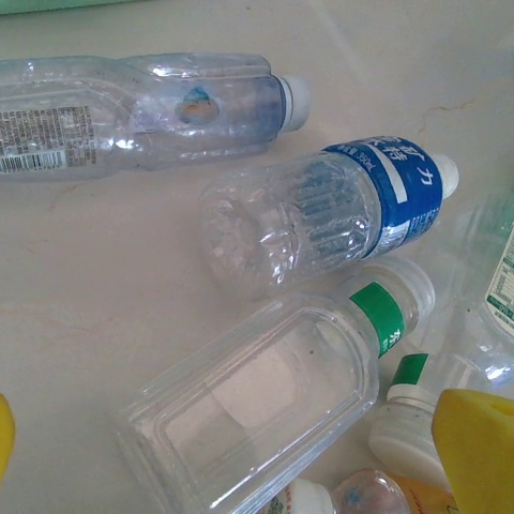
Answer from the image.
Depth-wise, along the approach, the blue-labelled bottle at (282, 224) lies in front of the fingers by 0.093 metres.
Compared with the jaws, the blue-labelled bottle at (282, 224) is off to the right.
